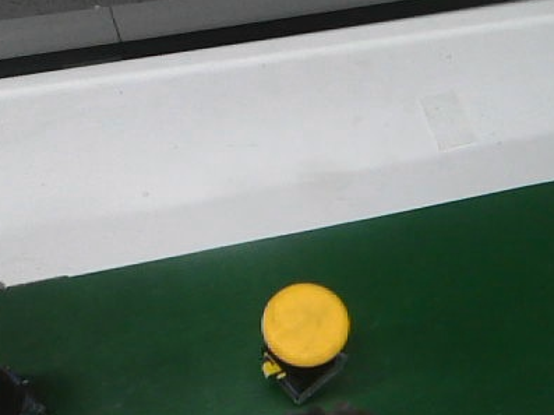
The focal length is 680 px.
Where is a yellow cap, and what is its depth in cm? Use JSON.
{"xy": [304, 323], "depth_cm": 29.1}
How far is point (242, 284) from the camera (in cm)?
37.7
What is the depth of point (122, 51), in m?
0.515
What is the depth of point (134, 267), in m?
0.377
